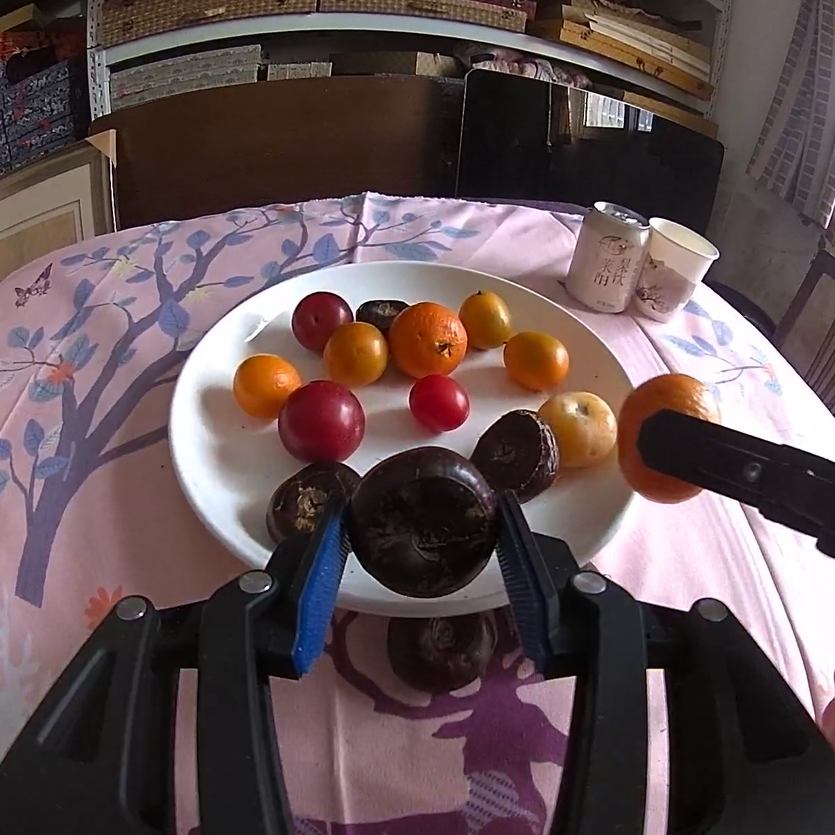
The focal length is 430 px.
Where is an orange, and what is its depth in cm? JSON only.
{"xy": [427, 338], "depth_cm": 23.0}
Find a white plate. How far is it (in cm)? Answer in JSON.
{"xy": [232, 460], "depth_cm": 19.7}
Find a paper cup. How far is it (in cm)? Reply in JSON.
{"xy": [680, 257], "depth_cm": 30.2}
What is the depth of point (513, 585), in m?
0.09
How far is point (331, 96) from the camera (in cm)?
79.7
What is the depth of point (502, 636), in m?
0.16
